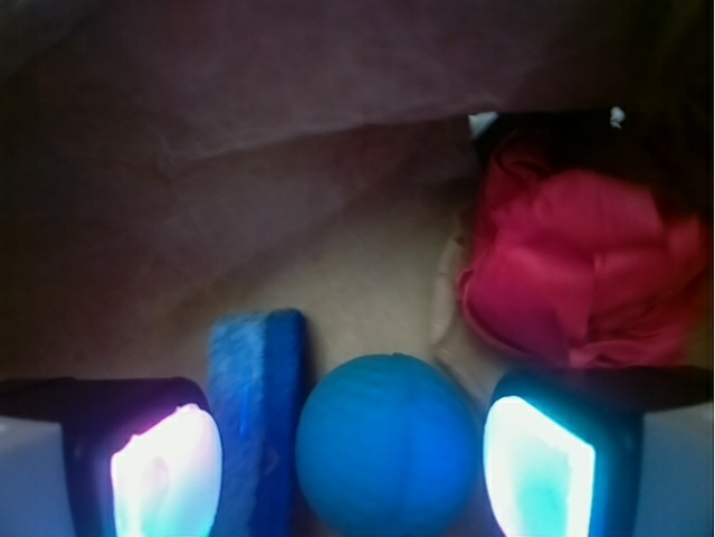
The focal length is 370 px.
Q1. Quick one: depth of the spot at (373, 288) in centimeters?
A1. 11.5

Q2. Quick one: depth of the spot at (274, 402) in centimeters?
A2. 9.5

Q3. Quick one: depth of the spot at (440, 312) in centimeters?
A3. 10.6

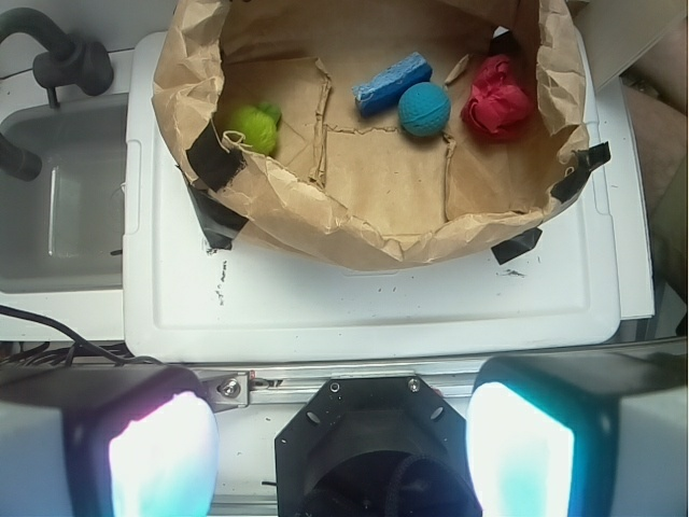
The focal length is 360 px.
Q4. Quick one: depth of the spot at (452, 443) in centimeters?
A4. 25.7

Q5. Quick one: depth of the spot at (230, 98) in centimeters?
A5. 29.9

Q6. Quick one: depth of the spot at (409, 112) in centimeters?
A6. 27.2

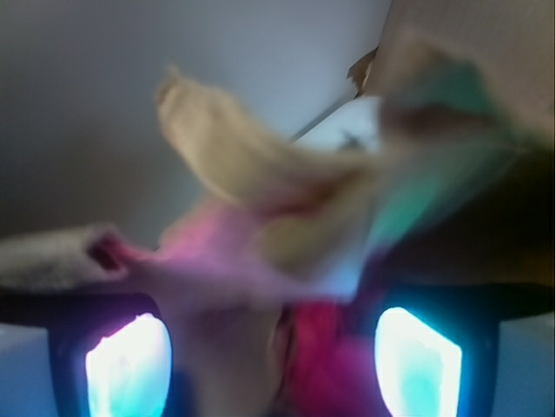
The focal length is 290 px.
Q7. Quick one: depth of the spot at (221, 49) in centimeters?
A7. 18.1

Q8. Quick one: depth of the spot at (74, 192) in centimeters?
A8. 15.2

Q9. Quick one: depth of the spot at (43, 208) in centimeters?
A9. 15.0

